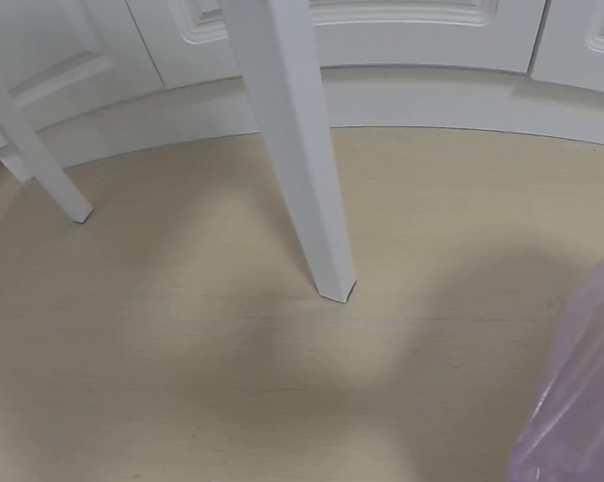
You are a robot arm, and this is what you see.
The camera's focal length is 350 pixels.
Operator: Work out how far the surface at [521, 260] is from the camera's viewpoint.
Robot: ~0.269 meters.
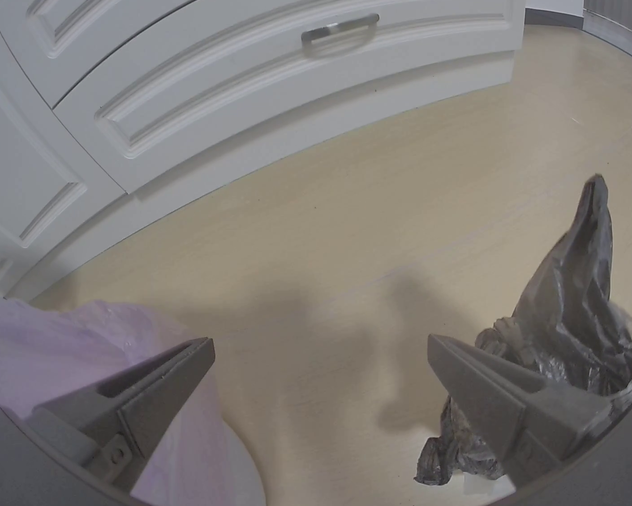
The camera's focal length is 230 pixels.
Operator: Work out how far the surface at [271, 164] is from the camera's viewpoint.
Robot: ~0.365 meters.
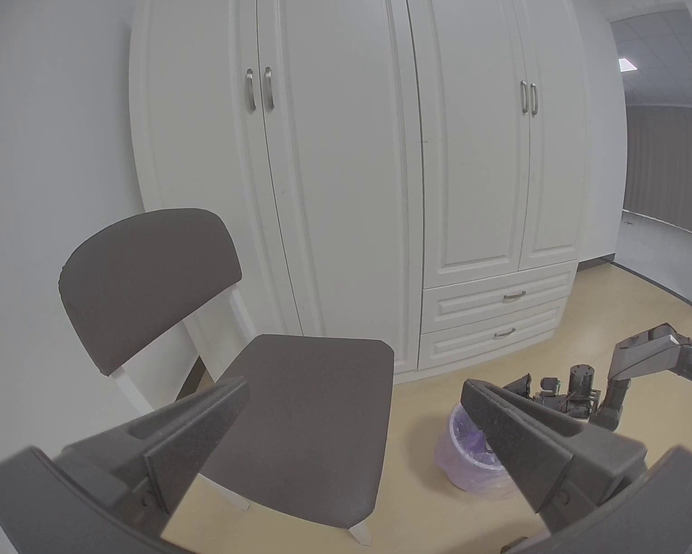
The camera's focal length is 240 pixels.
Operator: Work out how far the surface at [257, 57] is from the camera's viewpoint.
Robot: ~0.420 meters.
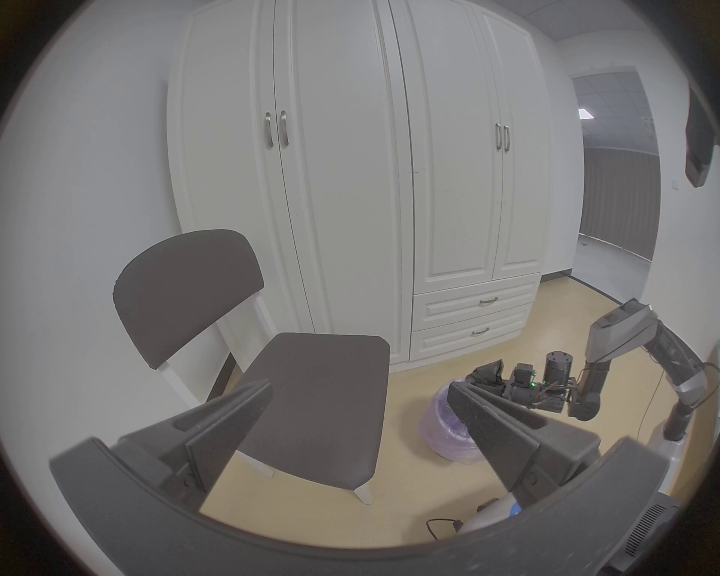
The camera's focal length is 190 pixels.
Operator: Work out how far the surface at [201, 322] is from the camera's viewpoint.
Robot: ~0.342 meters.
